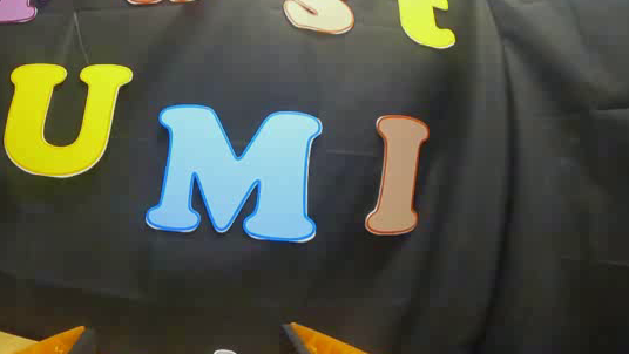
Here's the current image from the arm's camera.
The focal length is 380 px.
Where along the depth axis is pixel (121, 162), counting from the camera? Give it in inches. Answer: 29.1 in
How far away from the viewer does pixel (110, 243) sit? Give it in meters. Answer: 0.720 m
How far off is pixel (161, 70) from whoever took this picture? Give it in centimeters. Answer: 77.7 cm
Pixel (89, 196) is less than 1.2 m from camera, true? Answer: Yes
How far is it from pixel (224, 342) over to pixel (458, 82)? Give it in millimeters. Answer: 900 mm
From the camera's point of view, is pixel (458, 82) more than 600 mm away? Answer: Yes
